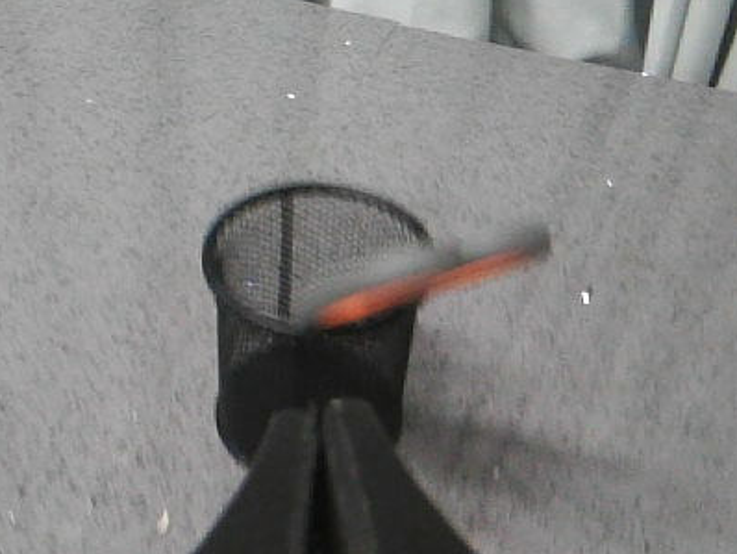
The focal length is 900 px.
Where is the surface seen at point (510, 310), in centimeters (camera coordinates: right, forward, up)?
(7.2, 46.9, -1.7)

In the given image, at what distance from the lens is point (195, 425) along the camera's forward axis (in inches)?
15.55

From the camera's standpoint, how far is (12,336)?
0.423m

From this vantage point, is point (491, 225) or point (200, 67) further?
point (200, 67)

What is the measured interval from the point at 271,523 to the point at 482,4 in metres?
0.655

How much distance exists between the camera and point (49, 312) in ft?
1.436

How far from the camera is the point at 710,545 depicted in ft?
1.238

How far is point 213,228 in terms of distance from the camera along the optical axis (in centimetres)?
35.2

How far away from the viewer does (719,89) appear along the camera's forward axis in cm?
65.8

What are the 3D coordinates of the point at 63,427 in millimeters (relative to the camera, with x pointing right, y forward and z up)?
(-131, 388, -64)

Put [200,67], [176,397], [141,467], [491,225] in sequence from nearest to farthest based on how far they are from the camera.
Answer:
1. [141,467]
2. [176,397]
3. [491,225]
4. [200,67]

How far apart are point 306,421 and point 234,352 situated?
236 mm

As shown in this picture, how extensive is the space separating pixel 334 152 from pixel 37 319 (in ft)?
0.699

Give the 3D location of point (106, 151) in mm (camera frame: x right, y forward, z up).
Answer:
(-159, 540, 76)

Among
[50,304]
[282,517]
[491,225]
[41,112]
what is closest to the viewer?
[282,517]

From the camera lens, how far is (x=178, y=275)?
46.5 centimetres

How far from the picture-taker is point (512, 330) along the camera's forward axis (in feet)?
1.507

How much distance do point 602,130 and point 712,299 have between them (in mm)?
160

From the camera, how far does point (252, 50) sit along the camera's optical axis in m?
0.647

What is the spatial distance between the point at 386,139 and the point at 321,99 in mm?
61

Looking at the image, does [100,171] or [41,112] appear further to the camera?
[41,112]

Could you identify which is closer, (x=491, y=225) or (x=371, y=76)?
(x=491, y=225)

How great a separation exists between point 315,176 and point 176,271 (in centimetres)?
11.5
